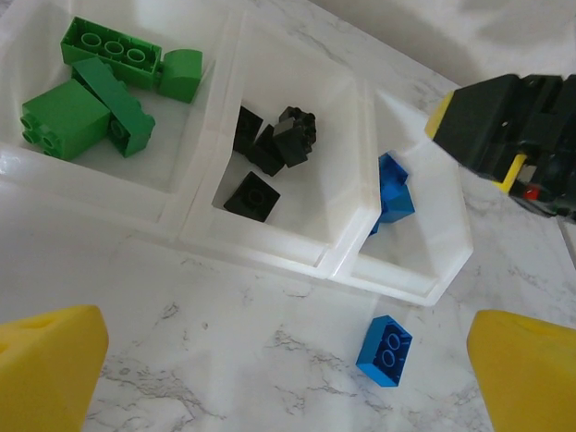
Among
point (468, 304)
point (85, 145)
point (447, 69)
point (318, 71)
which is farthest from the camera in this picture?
point (447, 69)

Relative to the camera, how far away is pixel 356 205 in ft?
0.876

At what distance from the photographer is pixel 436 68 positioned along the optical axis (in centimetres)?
63.1

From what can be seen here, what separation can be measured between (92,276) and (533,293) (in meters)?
0.538

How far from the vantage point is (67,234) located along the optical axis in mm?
231

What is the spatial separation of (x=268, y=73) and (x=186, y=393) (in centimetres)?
26.2

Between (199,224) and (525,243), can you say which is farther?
(525,243)

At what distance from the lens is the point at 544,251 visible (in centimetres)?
55.9

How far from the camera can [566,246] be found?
1.996 feet

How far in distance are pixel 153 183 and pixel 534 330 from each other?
251 millimetres

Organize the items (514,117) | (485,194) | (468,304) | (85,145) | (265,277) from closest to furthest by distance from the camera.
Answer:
(514,117)
(85,145)
(265,277)
(468,304)
(485,194)

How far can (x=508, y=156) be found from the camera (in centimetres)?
21.4

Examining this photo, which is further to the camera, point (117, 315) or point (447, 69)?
point (447, 69)

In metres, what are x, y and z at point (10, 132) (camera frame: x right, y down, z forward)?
(-0.163, -0.049, 0.208)

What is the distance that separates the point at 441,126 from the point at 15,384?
25.2 centimetres

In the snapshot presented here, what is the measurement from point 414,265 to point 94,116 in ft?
0.988

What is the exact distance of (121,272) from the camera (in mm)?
239

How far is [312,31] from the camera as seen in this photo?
1.524 ft

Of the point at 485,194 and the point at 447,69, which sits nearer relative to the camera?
the point at 485,194

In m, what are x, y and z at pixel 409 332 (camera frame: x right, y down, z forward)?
(0.116, 0.112, 0.349)

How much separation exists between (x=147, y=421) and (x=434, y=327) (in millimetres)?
281

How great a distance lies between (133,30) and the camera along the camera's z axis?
28.6 centimetres

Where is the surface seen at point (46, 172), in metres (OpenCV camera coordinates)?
(-0.136, -0.024, 0.199)
